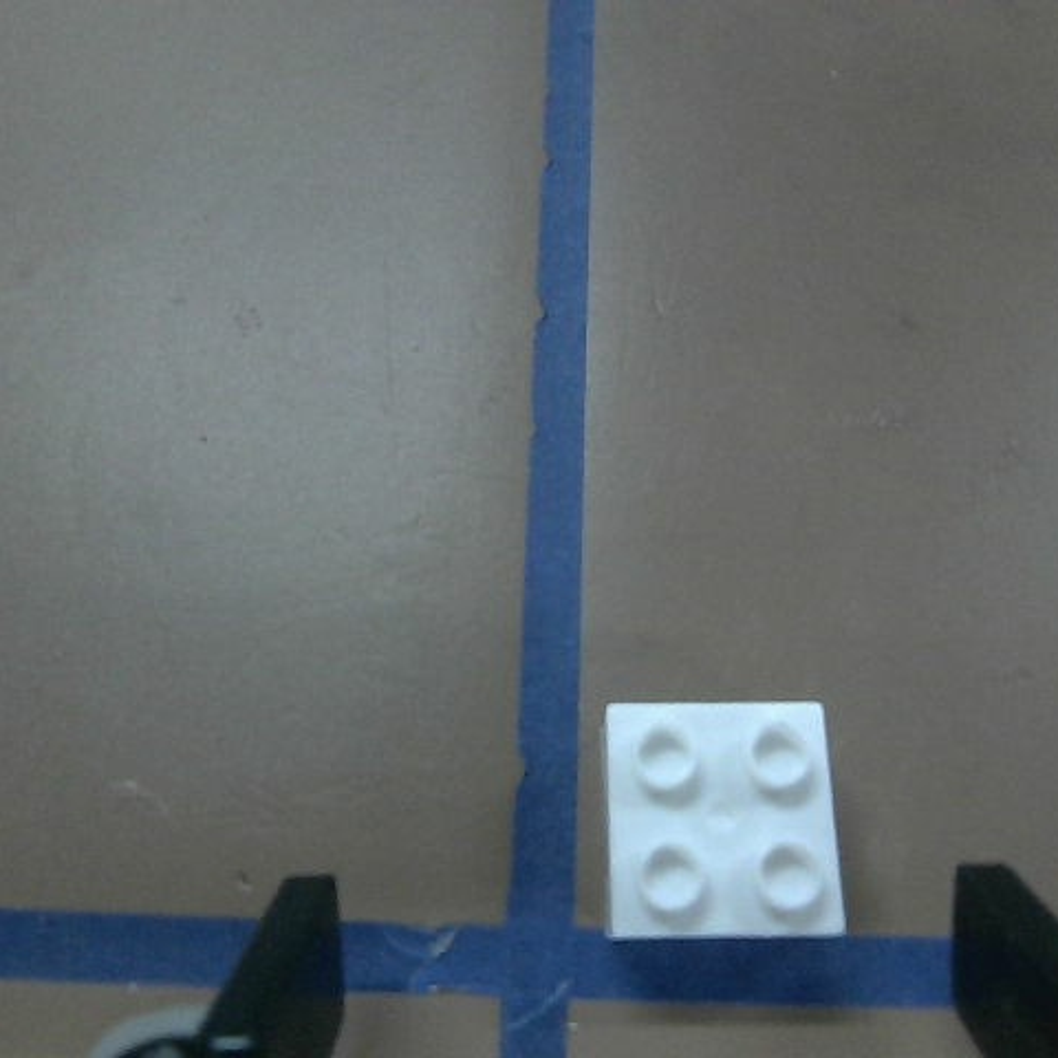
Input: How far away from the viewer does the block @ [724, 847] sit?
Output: 14.2 cm
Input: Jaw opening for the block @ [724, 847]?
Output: 3.1 cm
